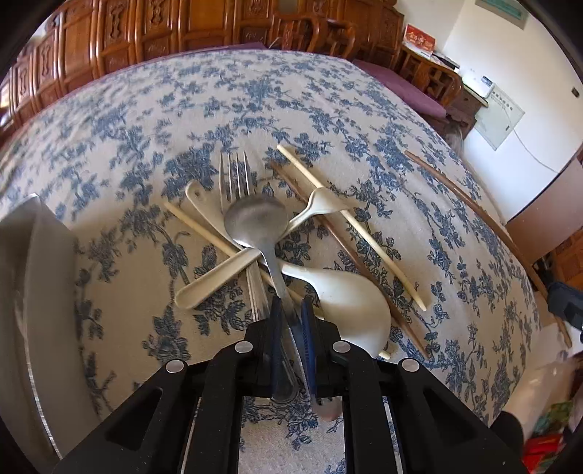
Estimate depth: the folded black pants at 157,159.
Not found.
What's the distance from my viewpoint to the spot at pixel 267,91?
26.4 centimetres.
Could you figure out which of the spot at pixel 422,245 and the spot at pixel 393,159 is farther away?
The spot at pixel 393,159.
Find the metal spoon and give the pixel.
255,222
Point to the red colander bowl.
No red colander bowl in view.
Give the depth of the white soup spoon at 350,303 relative to the camera.
11.9 centimetres.
